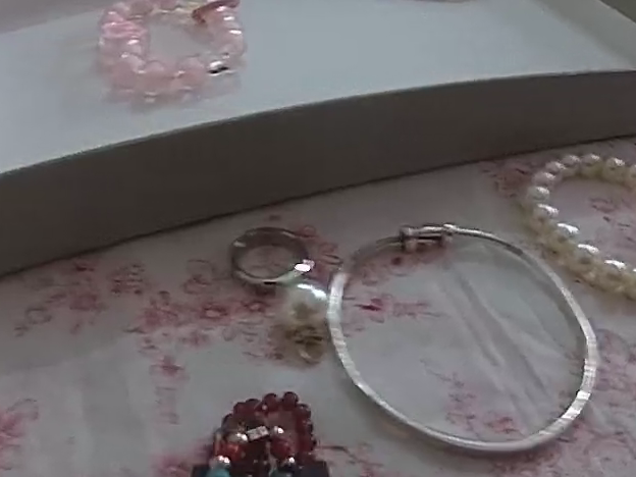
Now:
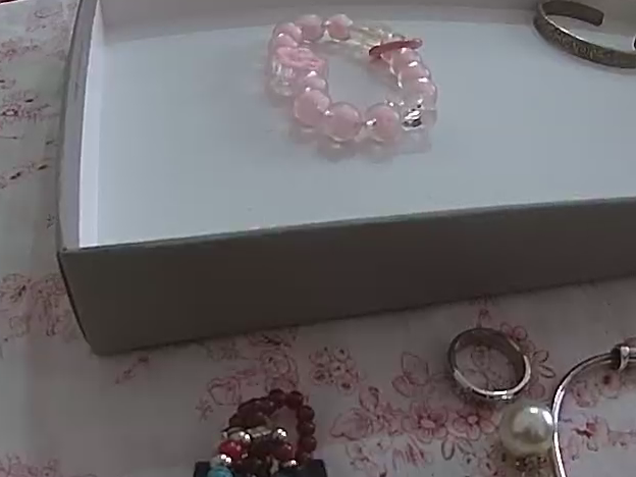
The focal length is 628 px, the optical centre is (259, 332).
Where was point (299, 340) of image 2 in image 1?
[101, 263]
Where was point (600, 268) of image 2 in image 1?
[388, 164]
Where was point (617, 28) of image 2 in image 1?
out of view
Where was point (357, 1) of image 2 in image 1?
out of view
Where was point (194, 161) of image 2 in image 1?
[26, 131]
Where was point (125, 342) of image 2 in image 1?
out of view
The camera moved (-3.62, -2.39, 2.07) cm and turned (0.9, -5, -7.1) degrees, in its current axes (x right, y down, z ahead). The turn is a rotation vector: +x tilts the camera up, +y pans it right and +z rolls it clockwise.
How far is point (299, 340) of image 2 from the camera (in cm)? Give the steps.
Same point in image 1: (101, 263)
Lens distortion: small
Corrected for the turn = (101, 263) rotated by (-0.9, 5, 7.1) degrees = (167, 259)
Disparity in x = 167 - 299 = -132 px
Pixels from centre = 167 - 259 = -92 px
Depth = (focal length * move right - pixels from centre * move ahead) / disparity = (628 * (-3.62) - (-92) * 2.07) / (-132) = (-2273.36 - (-190.44)) / (-132) = -2082.92 / (-132) = 15.8 cm
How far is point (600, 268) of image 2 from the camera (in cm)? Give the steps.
Same point in image 1: (388, 164)
Lens distortion: too large to triangulate
Depth by eye ~ 15.9 cm
